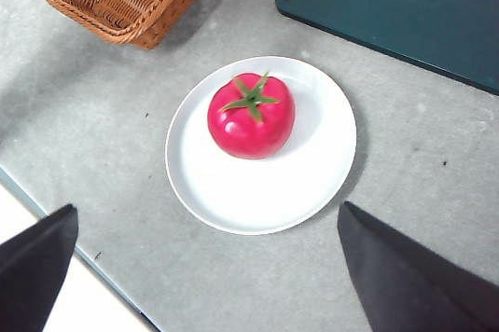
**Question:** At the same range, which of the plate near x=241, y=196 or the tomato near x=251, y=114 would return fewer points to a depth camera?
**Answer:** the tomato

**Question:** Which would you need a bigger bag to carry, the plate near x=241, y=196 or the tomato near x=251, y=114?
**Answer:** the plate

